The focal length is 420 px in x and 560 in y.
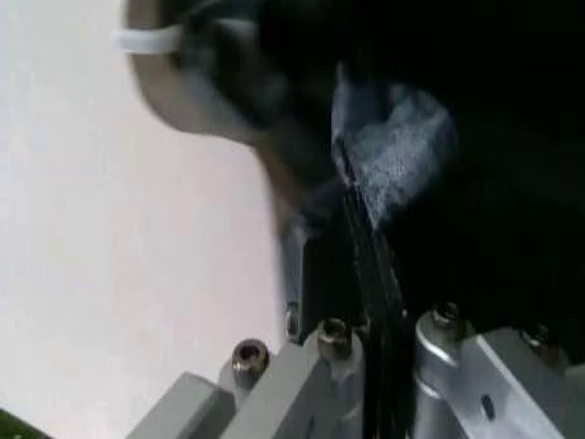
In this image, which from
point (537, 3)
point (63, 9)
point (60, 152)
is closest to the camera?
point (537, 3)

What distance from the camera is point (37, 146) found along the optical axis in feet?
0.89

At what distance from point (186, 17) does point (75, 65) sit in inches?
4.46

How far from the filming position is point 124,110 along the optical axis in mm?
226

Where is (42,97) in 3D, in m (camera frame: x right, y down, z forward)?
(-0.145, -0.053, 0.245)

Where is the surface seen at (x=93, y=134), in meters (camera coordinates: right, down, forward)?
(-0.115, -0.037, 0.244)

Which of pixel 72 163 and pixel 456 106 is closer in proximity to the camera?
pixel 456 106

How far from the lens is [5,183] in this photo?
0.31 m

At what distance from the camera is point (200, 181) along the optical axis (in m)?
0.23

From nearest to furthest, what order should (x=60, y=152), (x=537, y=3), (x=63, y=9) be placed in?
(x=537, y=3)
(x=63, y=9)
(x=60, y=152)

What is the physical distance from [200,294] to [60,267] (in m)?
0.14

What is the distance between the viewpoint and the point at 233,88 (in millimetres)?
149

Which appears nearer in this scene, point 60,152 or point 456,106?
point 456,106

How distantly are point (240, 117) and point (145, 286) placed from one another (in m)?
0.19

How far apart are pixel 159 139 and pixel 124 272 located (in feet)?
0.38

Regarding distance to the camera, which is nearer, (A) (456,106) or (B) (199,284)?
(A) (456,106)

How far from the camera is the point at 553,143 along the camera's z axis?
0.519ft

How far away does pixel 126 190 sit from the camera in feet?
0.85

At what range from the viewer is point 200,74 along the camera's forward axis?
0.478 ft

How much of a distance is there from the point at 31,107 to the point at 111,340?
17.8 centimetres

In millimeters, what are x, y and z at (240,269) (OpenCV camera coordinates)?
(-33, 23, 261)

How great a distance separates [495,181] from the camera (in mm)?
165

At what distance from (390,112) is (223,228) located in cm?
13.2
